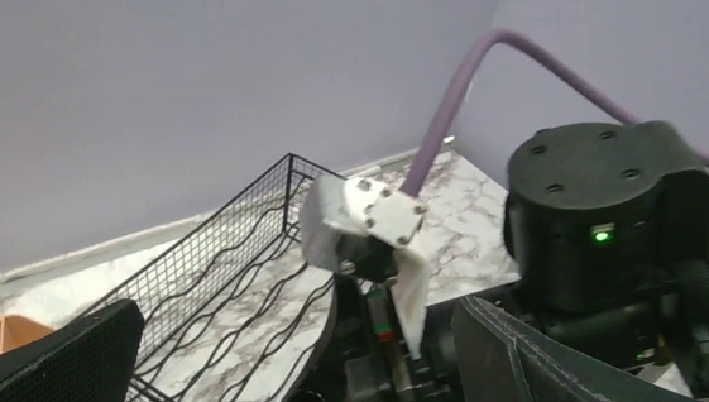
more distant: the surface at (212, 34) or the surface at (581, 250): the surface at (212, 34)
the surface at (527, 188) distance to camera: 0.218 m
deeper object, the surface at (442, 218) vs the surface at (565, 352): the surface at (442, 218)
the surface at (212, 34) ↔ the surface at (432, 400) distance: 0.561 m
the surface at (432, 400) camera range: 0.233 m
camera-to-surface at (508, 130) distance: 1.047 m
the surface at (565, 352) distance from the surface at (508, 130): 0.988 m
